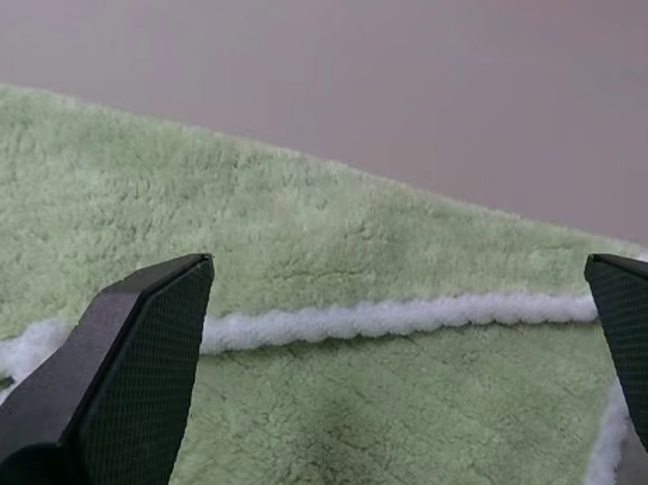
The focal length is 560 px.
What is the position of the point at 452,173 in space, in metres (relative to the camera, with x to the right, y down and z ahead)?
(0.042, -0.023, 0.180)

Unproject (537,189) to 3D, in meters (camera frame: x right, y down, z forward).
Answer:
(0.072, -0.018, 0.183)

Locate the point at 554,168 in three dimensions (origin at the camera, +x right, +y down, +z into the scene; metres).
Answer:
(0.082, -0.026, 0.192)

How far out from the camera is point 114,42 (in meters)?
0.19

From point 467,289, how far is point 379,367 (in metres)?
0.03

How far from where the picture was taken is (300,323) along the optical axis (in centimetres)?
12.9

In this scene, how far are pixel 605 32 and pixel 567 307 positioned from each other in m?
0.18

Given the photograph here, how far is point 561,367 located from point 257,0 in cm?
17.5

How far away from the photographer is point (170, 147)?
0.15 meters

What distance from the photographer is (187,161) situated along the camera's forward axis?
0.502 feet

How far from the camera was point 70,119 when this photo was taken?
0.15m

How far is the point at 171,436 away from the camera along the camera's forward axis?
0.269ft

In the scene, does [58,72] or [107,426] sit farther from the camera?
[58,72]

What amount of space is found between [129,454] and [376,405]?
68 mm

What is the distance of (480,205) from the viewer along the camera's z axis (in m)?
0.17

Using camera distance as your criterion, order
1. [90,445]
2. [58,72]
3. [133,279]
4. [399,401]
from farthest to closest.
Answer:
[58,72]
[399,401]
[133,279]
[90,445]

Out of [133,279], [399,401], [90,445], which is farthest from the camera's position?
[399,401]

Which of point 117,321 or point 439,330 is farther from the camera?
point 439,330

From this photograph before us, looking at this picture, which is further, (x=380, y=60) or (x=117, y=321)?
(x=380, y=60)

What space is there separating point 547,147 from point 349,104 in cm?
7.4

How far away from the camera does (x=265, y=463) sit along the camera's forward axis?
0.377ft

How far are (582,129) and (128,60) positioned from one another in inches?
6.65

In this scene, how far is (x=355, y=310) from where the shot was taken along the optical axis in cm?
13.2
